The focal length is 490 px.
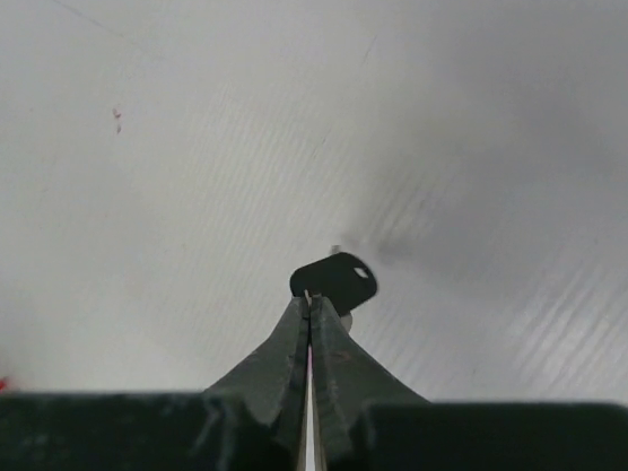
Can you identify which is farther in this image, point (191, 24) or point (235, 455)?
point (191, 24)

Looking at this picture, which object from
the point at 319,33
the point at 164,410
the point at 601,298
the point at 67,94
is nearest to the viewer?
the point at 164,410

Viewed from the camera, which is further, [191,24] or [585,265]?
[191,24]

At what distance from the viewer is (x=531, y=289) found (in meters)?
0.188

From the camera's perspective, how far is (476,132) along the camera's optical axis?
18.9cm

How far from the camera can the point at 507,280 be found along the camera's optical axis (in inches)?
7.51

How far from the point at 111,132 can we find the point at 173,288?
0.280 feet

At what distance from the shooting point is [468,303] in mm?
197

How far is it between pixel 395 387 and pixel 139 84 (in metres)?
0.212

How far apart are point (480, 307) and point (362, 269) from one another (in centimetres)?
5.1

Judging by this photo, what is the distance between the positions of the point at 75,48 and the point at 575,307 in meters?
0.262

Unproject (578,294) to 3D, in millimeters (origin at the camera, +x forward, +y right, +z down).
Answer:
(182, 100, 22)

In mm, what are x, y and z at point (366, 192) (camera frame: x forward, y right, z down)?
(206, 22, -18)

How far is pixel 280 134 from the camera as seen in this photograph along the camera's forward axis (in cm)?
21.7

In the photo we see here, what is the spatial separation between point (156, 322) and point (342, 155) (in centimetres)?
13.0

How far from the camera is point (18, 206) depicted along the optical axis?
0.275 m

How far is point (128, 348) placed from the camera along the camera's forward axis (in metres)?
0.259

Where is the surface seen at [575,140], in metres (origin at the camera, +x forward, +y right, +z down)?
(0.178, 0.095, -0.035)

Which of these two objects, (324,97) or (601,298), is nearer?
(601,298)

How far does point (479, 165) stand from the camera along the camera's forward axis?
0.623ft

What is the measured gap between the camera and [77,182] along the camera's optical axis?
0.849 feet

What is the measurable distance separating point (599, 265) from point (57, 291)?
268 mm

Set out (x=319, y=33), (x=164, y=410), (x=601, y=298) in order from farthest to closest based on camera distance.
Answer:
(x=319, y=33) > (x=601, y=298) > (x=164, y=410)
